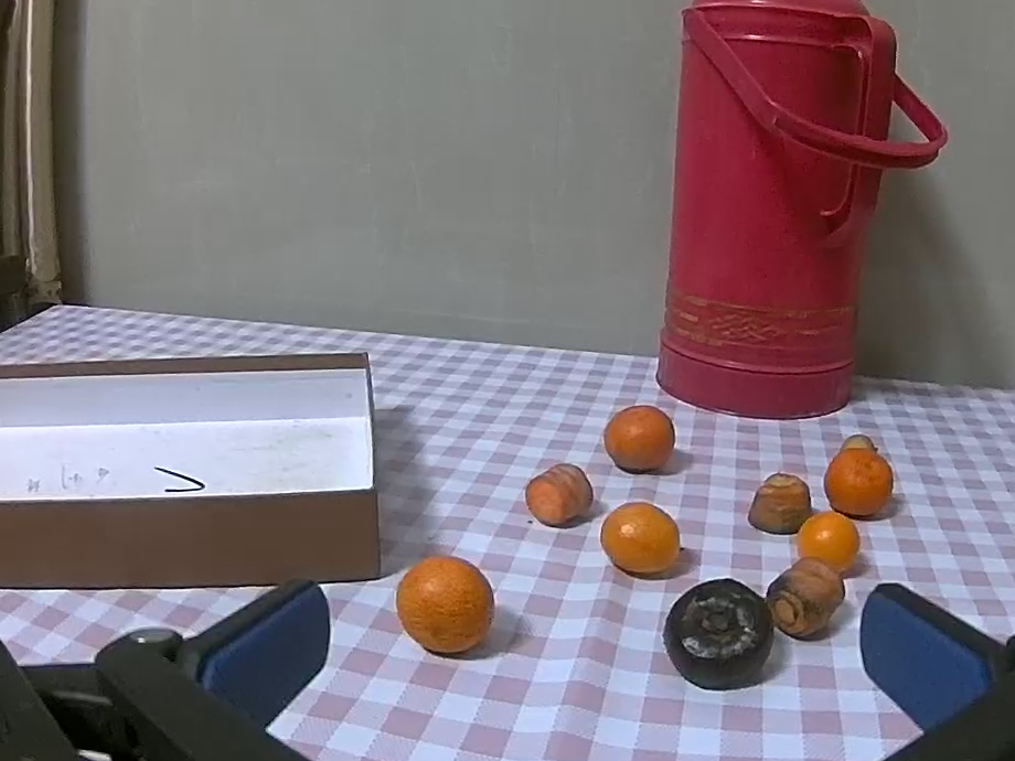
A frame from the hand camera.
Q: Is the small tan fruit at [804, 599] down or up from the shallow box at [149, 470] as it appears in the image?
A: down
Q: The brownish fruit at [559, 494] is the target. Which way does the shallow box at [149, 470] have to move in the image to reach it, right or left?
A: right
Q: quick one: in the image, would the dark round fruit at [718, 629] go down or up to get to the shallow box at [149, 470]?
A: up
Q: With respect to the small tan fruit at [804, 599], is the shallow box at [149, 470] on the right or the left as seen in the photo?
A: left
